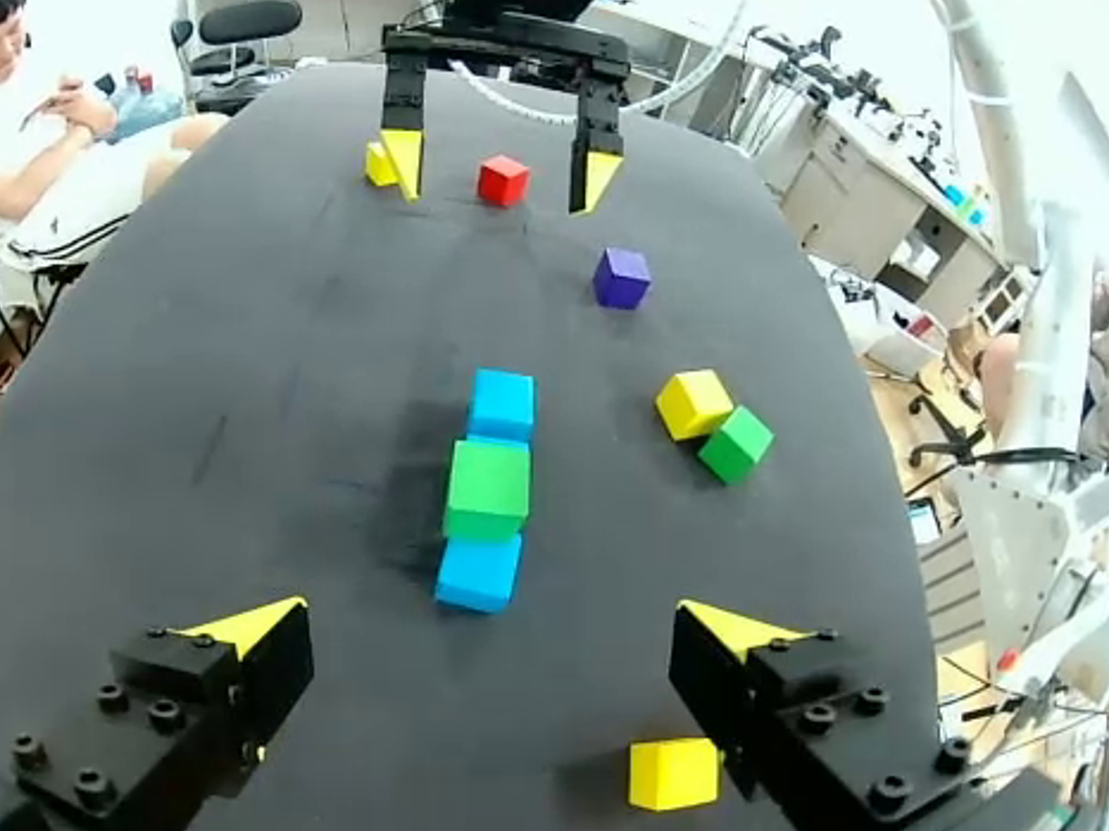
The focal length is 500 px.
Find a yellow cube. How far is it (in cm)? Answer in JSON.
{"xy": [674, 772], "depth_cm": 16.2}
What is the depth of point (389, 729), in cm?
18.3
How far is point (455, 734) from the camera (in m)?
0.19
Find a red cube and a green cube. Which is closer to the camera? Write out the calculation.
Red cube: pixel (505, 177), depth ≈ 37.5 cm
Green cube: pixel (491, 475), depth ≈ 19.3 cm
Depths: 19.3 < 37.5
Closer: green cube
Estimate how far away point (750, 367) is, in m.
0.35
